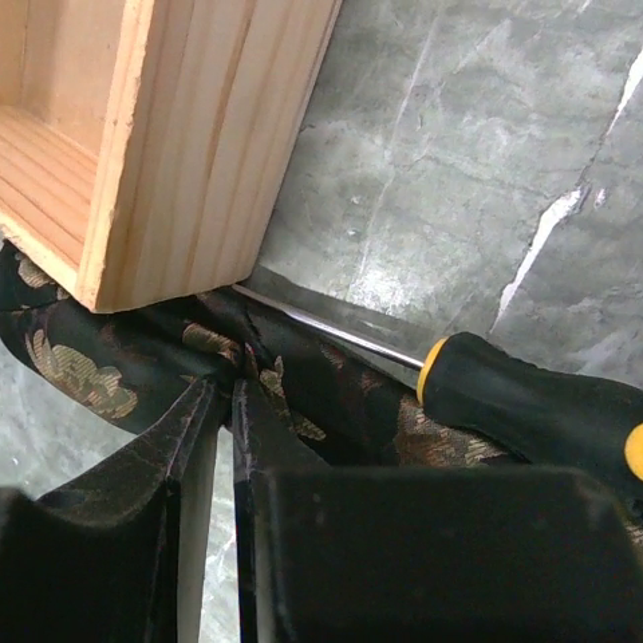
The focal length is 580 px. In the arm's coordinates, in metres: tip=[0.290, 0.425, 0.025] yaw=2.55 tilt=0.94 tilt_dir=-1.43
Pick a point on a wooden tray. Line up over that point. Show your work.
Wooden tray: at (133, 67)
Where the gripper would land: (254, 381)
Offset right in the picture ≈ 0.019 m, ignoring height (the point only appears left of the landing spot because of the viewpoint)
Offset up in the picture ≈ 0.071 m
Picture right, in the arm's axes = (cos(yaw), sin(yaw)) = (cos(2.55), sin(2.55)) = (-0.830, 0.558)
Picture up, in the arm's axes = (-sin(yaw), cos(yaw)) = (-0.558, -0.830)
Move = offset right × picture right + offset up × picture up = 0.019 × (-0.830, 0.558) + 0.071 × (-0.558, -0.830) = (-0.055, -0.048) m
Goal = tip + move = (0.290, 0.425) + (-0.055, -0.048) = (0.235, 0.377) m
Distance to move = √((-0.055)² + (-0.048)²) = 0.073 m
Already lined up (within 0.02 m)? 0.073 ≥ 0.02, so no
